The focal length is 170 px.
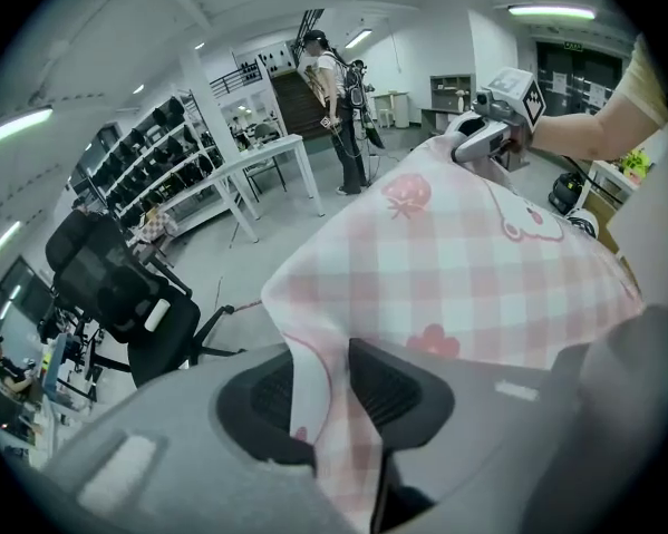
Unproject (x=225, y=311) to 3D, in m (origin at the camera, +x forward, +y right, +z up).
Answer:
(1.050, -0.762, -0.323)

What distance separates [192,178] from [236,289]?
1796mm

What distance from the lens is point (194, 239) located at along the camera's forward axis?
80.47 inches

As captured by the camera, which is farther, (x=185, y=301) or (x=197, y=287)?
(x=197, y=287)

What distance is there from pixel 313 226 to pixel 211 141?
6.921 feet

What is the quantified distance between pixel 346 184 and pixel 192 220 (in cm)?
246.9

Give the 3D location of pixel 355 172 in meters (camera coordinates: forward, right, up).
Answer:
(1.564, 0.221, 0.963)

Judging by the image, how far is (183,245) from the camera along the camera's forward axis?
202.1 cm

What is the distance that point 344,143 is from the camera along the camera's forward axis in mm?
1349

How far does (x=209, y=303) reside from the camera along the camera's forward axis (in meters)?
1.191

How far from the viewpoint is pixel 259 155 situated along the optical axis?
1.040 m

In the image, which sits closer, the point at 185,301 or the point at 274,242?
the point at 185,301

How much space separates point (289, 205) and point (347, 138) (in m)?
1.018

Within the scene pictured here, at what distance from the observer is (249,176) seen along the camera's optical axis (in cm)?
204.7

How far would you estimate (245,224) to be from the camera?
143.7 cm

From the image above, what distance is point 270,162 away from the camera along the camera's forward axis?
2049 mm

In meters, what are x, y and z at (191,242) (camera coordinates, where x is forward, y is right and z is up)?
(2.013, -2.107, 0.347)

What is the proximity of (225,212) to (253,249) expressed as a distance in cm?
145.9

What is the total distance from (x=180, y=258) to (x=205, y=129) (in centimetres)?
188.0

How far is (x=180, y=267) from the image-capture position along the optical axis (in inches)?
65.39
